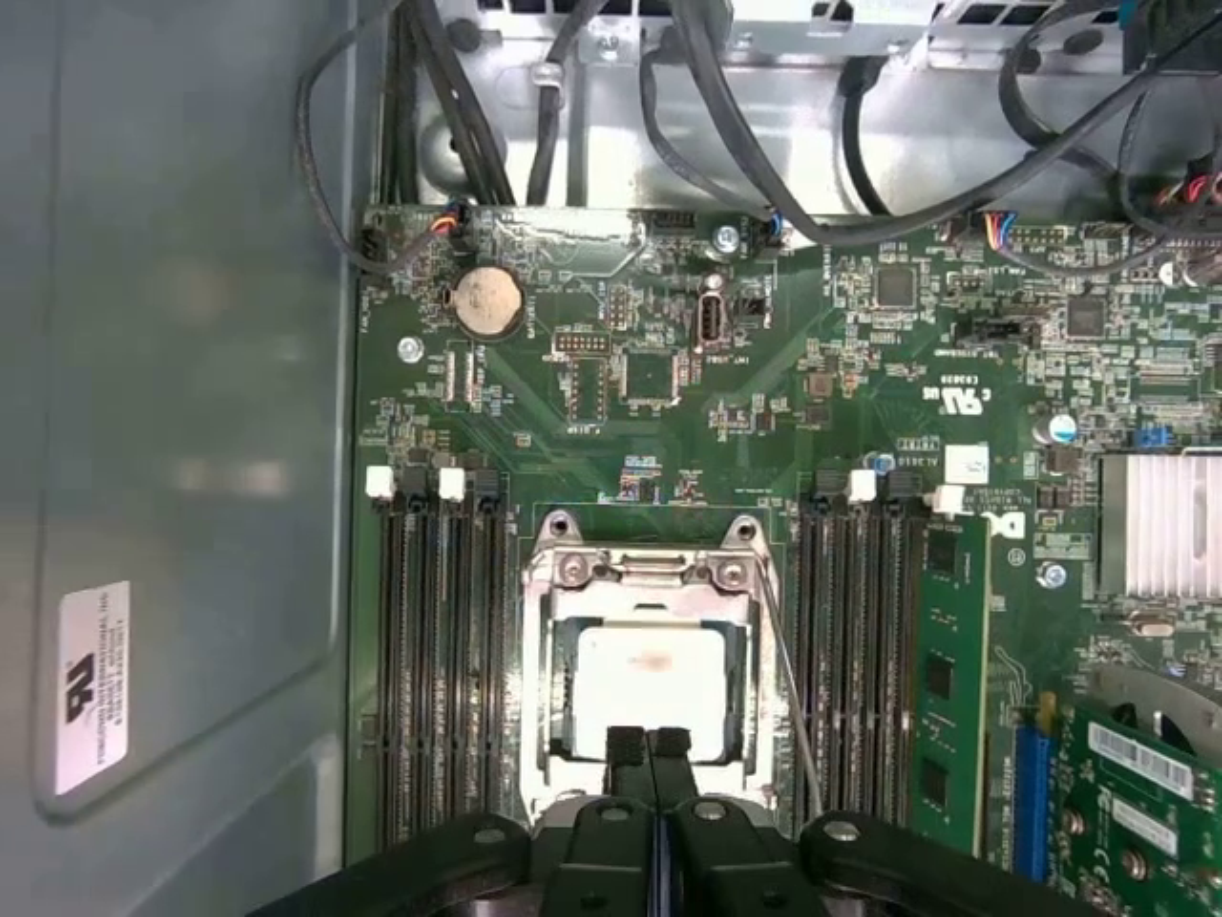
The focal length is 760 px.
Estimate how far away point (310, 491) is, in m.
0.204
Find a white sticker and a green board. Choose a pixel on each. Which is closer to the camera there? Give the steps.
White sticker: at (96, 616), depth ~ 11.8 cm
Green board: at (854, 362), depth ~ 22.8 cm
Comparison: 11.8 < 22.8
Answer: white sticker
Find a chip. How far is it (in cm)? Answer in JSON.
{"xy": [898, 281], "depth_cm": 22.8}
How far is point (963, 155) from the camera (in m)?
0.242
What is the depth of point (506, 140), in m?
0.246
